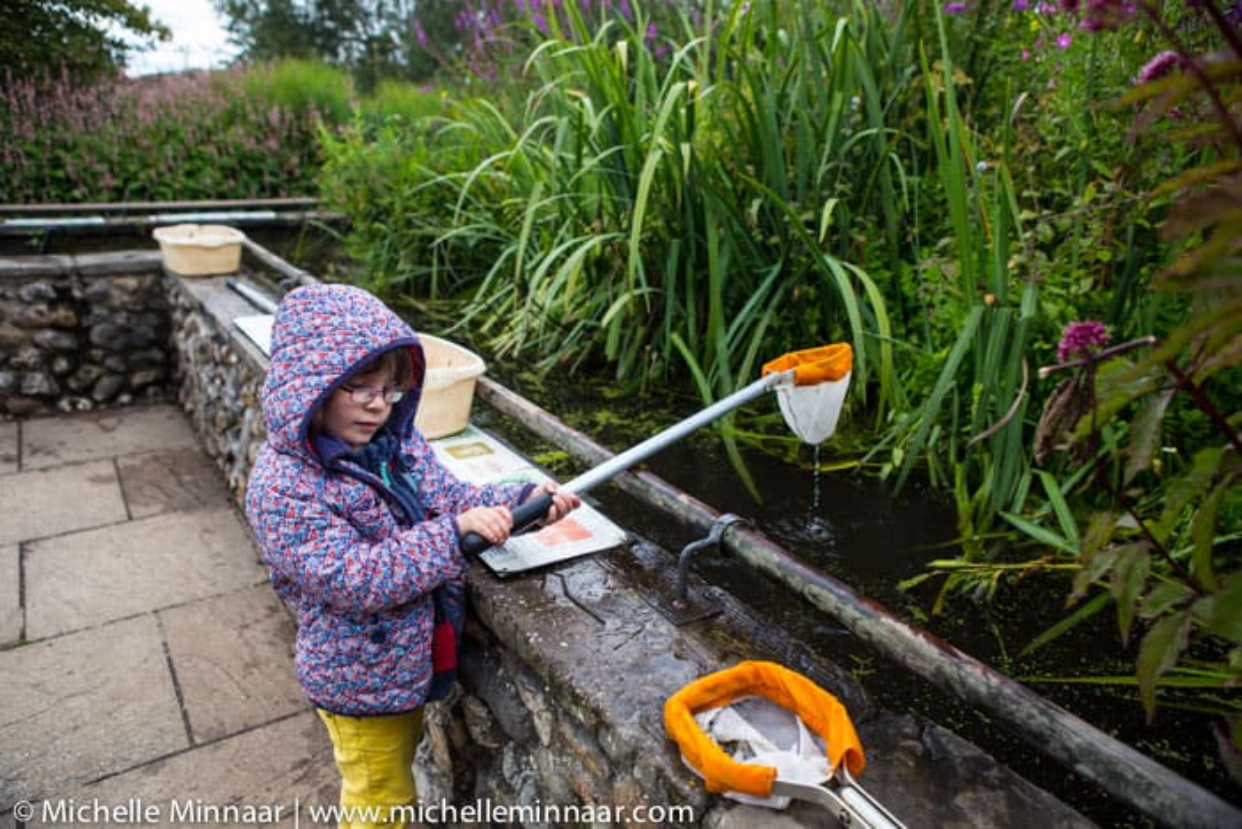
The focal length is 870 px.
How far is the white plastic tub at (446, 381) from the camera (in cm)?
229.5
